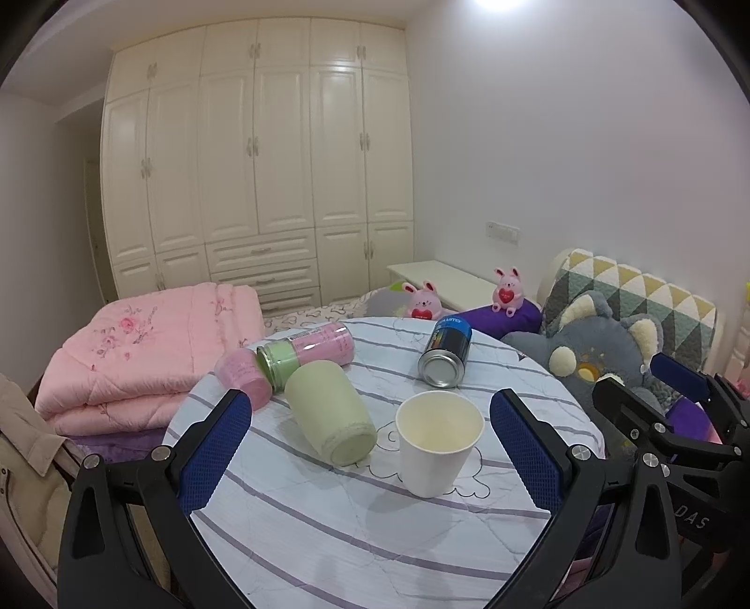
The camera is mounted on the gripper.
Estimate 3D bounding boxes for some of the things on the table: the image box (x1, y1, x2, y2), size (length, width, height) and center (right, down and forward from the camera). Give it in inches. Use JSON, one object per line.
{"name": "white paper cup", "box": [395, 391, 485, 498], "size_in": [2.8, 2.7, 3.3], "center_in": [2.1, 5.2, 9.1]}
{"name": "pale green cup", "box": [285, 360, 377, 467], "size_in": [3.8, 2.6, 2.8], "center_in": [-1.9, 4.7, 11.2]}

